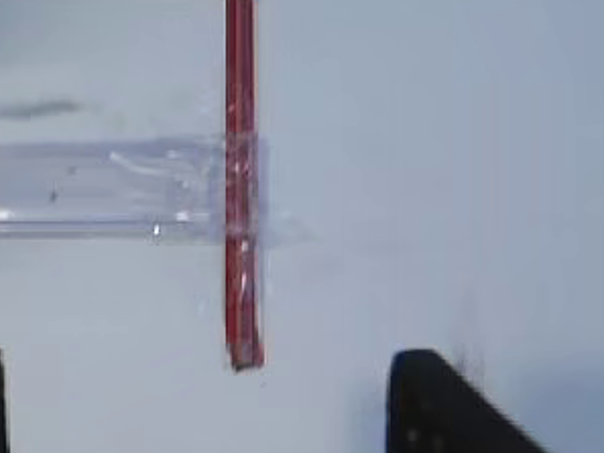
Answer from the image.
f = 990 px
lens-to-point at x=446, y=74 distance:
36.8 cm.
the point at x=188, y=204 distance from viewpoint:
34.1 cm.
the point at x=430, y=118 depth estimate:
36.0 cm.
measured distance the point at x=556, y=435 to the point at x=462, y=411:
22.5 cm.
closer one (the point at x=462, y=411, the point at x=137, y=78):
The point at x=462, y=411.
